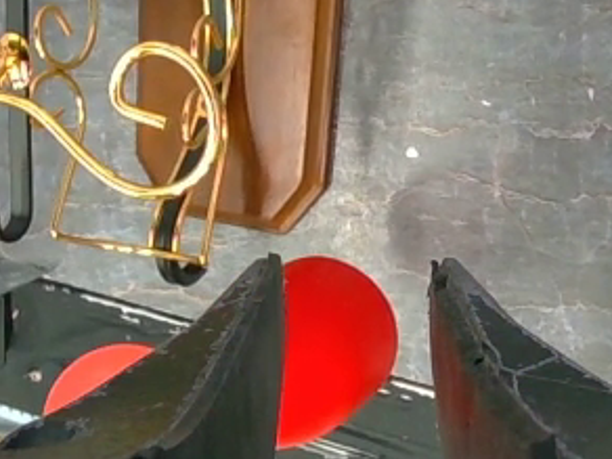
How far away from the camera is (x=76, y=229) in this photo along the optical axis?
61.4 cm

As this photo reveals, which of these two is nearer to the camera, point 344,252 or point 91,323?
point 344,252

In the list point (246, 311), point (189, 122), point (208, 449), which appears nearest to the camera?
point (208, 449)

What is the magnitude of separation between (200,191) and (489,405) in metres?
0.46

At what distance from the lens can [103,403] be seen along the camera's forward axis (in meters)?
0.09

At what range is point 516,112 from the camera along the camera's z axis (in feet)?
1.52

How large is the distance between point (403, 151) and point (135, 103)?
18.7 centimetres

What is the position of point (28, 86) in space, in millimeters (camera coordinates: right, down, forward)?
(-115, -60, 347)

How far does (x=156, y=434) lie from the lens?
0.08m

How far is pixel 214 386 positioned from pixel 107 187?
51.9 cm

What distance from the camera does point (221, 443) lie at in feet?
0.27

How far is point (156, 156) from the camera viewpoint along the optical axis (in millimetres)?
554

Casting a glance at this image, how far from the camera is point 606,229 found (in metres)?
0.46

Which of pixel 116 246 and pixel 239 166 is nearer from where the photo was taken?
pixel 239 166

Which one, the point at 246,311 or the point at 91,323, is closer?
the point at 246,311

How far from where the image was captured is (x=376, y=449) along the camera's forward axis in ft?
1.83

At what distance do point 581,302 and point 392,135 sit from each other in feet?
0.50

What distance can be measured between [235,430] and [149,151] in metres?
0.48

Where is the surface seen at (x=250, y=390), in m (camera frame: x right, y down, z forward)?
(-0.007, 0.020, 0.103)

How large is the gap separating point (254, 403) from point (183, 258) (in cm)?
38.0

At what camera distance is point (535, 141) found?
1.522ft

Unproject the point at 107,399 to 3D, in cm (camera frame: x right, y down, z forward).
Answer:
(-2.1, 1.8, 8.9)

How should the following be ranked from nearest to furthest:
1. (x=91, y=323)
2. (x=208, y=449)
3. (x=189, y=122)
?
1. (x=208, y=449)
2. (x=189, y=122)
3. (x=91, y=323)
